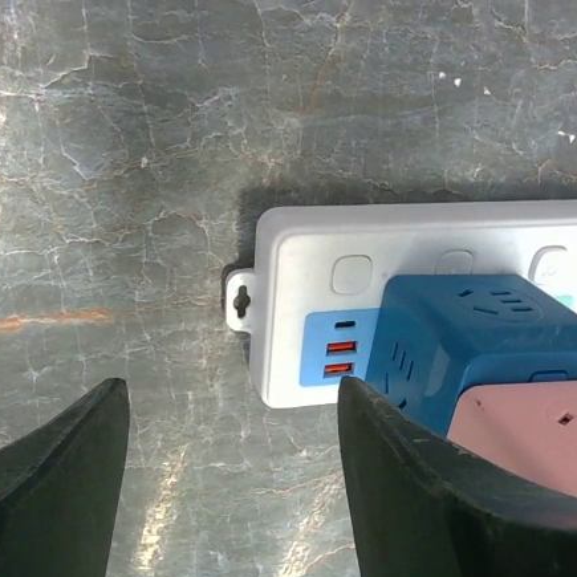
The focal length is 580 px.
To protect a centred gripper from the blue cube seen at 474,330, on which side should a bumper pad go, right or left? right
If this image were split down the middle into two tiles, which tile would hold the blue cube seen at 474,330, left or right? right
